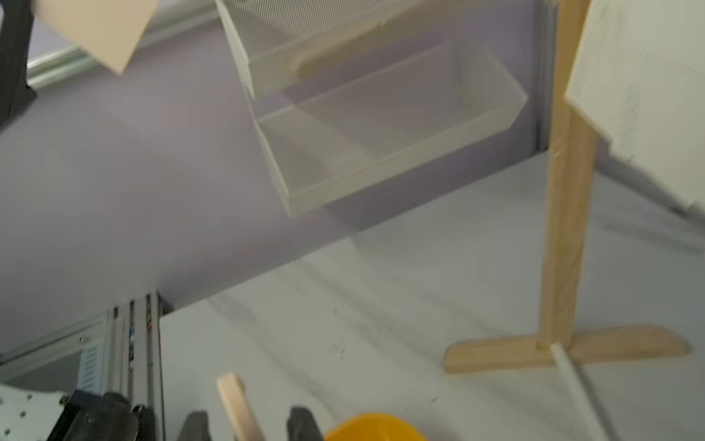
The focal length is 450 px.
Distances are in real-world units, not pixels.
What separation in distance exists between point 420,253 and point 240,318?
0.28 m

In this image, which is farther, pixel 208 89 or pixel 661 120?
pixel 208 89

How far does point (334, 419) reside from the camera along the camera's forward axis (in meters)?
0.54

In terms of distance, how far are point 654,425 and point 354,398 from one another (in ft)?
0.90

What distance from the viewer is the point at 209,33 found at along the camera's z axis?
0.55 metres

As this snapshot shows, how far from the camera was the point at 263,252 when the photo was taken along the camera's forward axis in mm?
770

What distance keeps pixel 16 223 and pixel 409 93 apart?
0.61 meters

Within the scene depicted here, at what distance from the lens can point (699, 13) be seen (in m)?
0.23

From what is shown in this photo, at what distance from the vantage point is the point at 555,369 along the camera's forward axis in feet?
1.84

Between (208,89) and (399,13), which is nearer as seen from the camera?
(399,13)

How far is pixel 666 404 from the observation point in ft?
1.72

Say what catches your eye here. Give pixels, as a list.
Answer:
- peg [240,411]

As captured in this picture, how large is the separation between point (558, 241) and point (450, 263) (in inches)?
9.74

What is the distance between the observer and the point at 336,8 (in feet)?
1.93

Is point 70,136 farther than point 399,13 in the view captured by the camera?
Yes

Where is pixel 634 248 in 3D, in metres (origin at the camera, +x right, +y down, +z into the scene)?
(0.335, 0.026, 0.670)

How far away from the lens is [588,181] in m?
0.41

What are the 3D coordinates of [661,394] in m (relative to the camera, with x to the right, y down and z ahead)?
(0.281, 0.150, 0.532)
